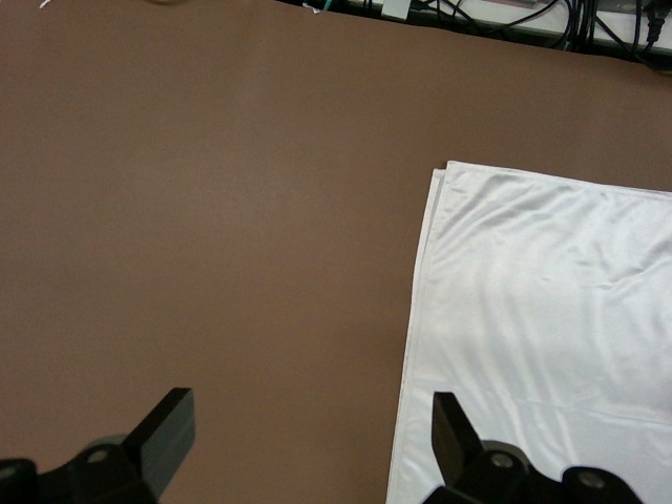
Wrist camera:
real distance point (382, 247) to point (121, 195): 42 centimetres
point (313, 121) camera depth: 62 centimetres
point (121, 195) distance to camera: 63 centimetres
